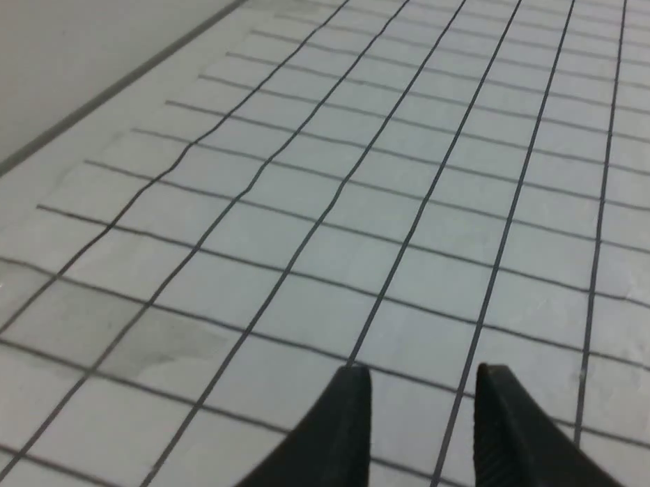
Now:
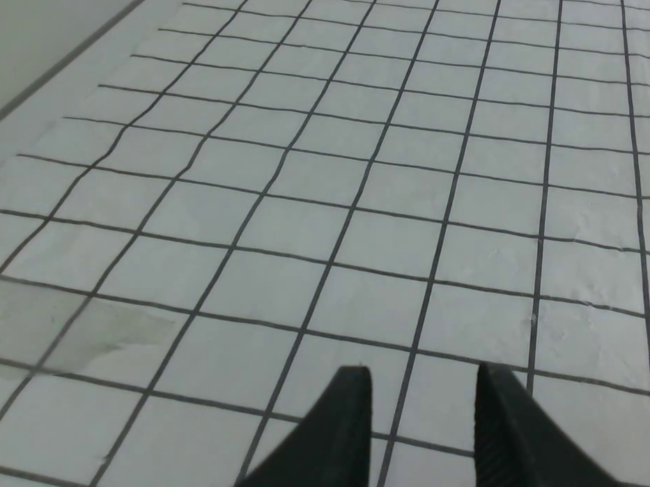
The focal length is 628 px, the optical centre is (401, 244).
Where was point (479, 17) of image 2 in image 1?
[537, 69]
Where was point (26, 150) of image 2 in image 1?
[94, 157]
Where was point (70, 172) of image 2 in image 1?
[134, 183]
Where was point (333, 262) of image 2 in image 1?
[383, 296]
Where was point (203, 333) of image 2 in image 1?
[254, 353]
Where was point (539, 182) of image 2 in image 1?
[592, 237]
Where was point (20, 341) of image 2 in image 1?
[76, 342]
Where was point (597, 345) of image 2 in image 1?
[646, 407]
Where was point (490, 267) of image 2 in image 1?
[539, 317]
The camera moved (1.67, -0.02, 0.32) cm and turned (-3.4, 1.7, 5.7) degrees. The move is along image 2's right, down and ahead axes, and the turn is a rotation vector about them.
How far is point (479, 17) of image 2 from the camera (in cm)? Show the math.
Match in image 1: (537, 69)
Lens distortion: small
Without the rotation = (537, 69) rotated by (3.4, -1.7, -5.7) degrees = (500, 17)
Parallax in x = 500 - 479 = 21 px
Pixels from centre = 500 - 401 = 99 px
Depth = (focal length * move right - pixels from centre * move ahead) / parallax = (628 * 1.67 - 99 * 0.32) / 21 = (1048.76 - 31.68) / 21 = 1017.08 / 21 = 48.4 cm
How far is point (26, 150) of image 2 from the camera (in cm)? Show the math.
Match in image 1: (94, 157)
Lens distortion: small
Without the rotation = (94, 157) rotated by (3.4, -1.7, -5.7) degrees = (59, 150)
Parallax in x = 59 - 26 = 33 px
Pixels from centre = 59 - 401 = -342 px
Depth = (focal length * move right - pixels from centre * move ahead) / parallax = (628 * 1.67 - (-342) * 0.32) / 33 = (1048.76 - (-109.44)) / 33 = 1158.2 / 33 = 35.1 cm
